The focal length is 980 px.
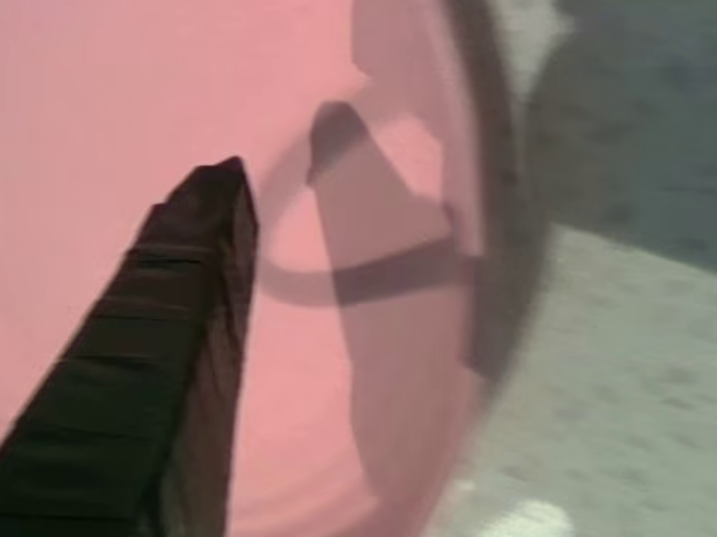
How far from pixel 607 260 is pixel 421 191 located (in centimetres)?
3.1

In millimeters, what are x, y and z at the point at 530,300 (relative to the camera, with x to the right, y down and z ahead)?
(28, 5, 155)

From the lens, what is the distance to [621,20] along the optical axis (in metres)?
0.131

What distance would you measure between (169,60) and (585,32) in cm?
7.4

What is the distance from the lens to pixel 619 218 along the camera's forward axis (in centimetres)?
14.2

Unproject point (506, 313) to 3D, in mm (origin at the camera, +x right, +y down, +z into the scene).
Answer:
(24, 7, 158)

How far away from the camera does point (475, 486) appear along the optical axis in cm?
17.5

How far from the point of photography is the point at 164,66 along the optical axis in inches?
6.82

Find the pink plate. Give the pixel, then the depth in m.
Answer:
(2,71), 0.196 m

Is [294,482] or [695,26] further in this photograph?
[294,482]

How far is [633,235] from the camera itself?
0.467 ft

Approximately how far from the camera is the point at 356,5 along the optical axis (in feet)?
0.485

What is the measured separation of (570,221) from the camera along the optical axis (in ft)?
0.481

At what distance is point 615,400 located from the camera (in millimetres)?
154

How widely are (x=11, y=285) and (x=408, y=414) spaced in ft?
0.327
